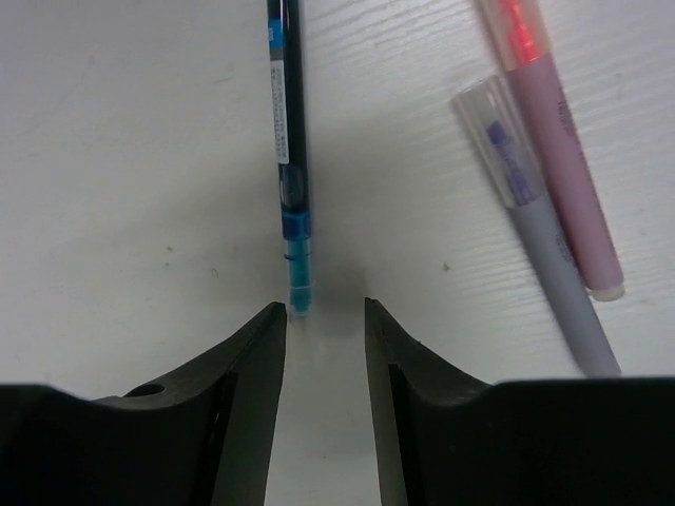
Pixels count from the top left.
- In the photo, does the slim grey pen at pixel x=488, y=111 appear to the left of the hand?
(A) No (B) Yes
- (A)
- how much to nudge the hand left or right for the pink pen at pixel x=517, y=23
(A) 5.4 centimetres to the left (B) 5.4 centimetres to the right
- (B)
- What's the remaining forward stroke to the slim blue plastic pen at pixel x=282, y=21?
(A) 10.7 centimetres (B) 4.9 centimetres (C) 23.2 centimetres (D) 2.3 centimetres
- (B)
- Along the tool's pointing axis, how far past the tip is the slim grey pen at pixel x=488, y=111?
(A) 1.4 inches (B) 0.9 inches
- (A)
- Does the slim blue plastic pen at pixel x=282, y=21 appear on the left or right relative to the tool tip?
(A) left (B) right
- (A)
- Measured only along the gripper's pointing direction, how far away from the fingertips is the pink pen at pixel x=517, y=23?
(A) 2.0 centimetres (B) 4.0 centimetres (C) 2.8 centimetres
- (B)
